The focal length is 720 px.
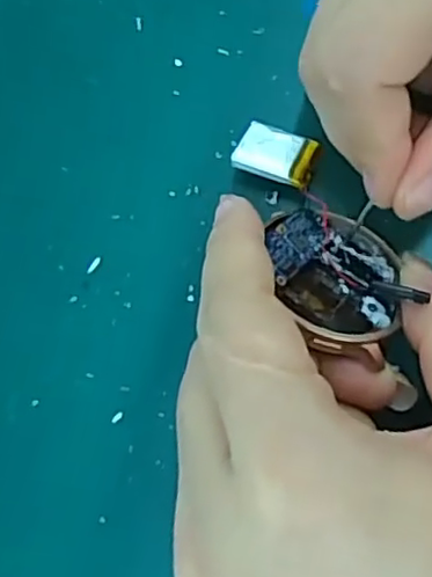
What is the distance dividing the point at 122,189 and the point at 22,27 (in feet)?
0.218

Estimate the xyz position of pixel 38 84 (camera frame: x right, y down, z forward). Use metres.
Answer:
(-0.056, -0.066, 0.229)

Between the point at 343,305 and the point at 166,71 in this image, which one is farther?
the point at 166,71

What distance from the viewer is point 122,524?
0.207 metres

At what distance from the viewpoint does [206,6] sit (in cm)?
22.6

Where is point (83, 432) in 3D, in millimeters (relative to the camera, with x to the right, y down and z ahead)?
(-35, 38, 213)

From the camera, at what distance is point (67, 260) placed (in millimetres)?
220

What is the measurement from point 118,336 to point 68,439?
0.030 m

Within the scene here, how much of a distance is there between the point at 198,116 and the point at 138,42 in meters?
0.034

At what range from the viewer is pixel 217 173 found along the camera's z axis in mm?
217

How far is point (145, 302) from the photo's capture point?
0.214m

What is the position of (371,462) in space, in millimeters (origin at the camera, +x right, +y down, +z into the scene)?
(28, 31, 135)

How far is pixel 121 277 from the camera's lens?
21.7cm

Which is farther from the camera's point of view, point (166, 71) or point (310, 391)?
point (166, 71)

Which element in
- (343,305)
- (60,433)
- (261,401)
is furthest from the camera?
(60,433)

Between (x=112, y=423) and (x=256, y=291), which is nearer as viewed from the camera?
(x=256, y=291)

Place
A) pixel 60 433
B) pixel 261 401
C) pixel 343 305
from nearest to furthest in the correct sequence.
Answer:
pixel 261 401 < pixel 343 305 < pixel 60 433

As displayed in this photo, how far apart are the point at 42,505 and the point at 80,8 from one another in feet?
0.488

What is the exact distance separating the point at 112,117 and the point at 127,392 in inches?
3.25

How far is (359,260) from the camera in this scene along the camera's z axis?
0.664 feet

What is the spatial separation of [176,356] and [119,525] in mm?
45

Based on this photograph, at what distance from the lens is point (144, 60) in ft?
0.742

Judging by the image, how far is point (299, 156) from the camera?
0.674 feet
